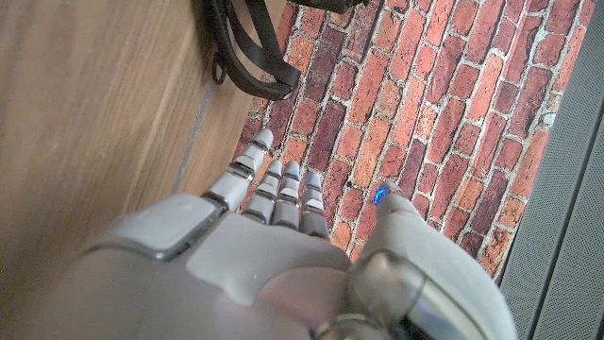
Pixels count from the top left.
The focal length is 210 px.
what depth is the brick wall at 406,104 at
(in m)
approx. 0.600 m

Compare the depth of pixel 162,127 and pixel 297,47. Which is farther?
pixel 297,47

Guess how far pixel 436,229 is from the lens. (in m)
approx. 0.653 m

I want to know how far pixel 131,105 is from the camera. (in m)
approx. 0.177 m

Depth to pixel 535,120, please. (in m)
approx. 0.619 m

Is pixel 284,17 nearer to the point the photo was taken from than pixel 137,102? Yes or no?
no

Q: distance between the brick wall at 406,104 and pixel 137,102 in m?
approx. 0.617 m

